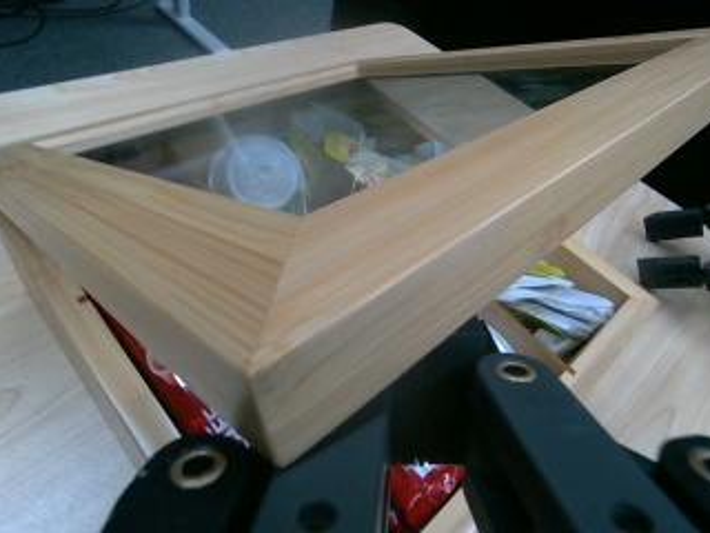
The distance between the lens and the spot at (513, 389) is 6.9 cm.
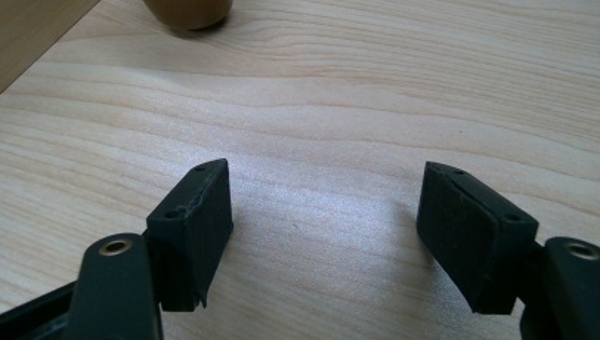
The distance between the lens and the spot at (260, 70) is 14.1 cm.
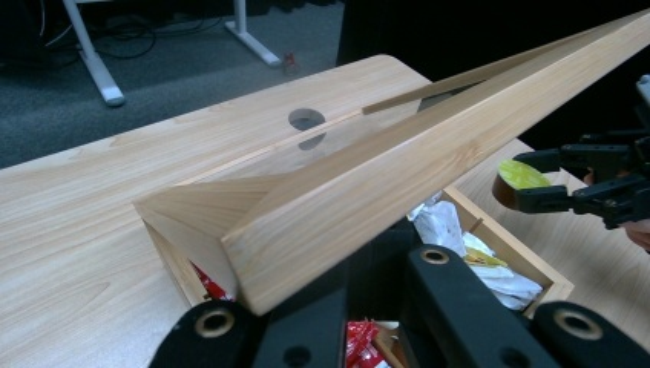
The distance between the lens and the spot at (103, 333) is 24.7 cm.
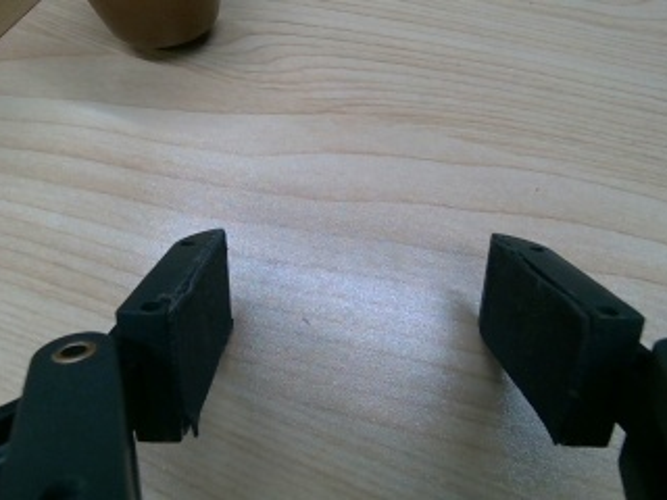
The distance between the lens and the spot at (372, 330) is 10.7 cm.
